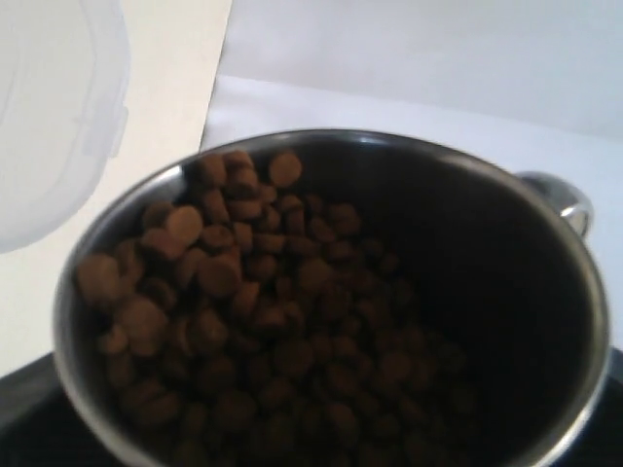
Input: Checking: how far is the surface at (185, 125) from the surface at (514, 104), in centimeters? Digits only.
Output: 27.2
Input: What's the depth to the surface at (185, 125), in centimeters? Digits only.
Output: 43.2
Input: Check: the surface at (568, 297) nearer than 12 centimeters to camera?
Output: Yes
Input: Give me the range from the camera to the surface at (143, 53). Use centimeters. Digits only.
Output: 37.1
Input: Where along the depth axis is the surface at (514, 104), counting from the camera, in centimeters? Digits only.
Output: 34.0
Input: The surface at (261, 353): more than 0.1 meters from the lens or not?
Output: No
